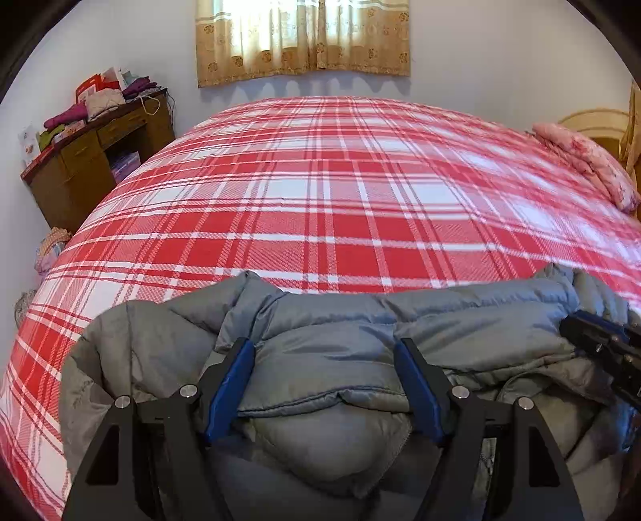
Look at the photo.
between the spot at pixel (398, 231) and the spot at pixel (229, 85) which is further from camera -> It's the spot at pixel (229, 85).
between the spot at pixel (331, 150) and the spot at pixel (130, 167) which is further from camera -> It's the spot at pixel (130, 167).
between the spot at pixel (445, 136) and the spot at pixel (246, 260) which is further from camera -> It's the spot at pixel (445, 136).
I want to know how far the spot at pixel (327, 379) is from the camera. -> Looks like 9.9 cm.
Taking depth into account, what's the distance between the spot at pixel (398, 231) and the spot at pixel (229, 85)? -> My estimate is 195.4 cm.
